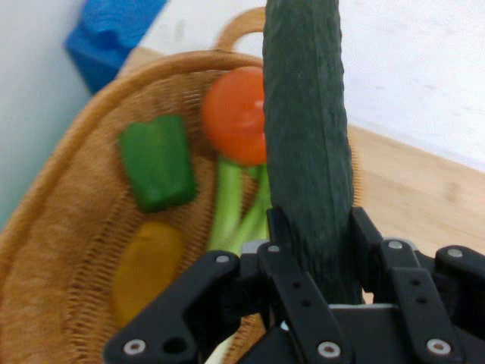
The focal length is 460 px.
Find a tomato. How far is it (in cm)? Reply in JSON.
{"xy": [236, 116], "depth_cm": 39.8}
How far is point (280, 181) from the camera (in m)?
0.194
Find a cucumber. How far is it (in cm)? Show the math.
Pixel: (306, 136)
Endpoints: (267, 155), (350, 148)
Apparent size = √((350 − 267)² + (155 − 148)²) = 83 px
Real size ≈ 3.6 cm
Distance from the camera = focal length × real size / apparent size = 460 × 3.6 / 83 = 20.0 cm
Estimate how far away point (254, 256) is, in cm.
15.7
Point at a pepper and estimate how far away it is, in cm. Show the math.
Pixel: (158, 161)
Endpoints: (147, 121), (168, 207)
Apparent size = √((168 − 147)² + (207 − 121)²) = 89 px
Real size ≈ 8.4 cm
Distance from the camera = focal length × real size / apparent size = 460 × 8.4 / 89 = 43.4 cm
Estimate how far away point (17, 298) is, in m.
0.396
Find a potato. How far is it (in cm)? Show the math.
Pixel: (146, 267)
Endpoints: (114, 319), (174, 227)
Apparent size = √((174 − 114)² + (319 − 227)²) = 110 px
Real size ≈ 9.9 cm
Distance from the camera = focal length × real size / apparent size = 460 × 9.9 / 110 = 41.4 cm
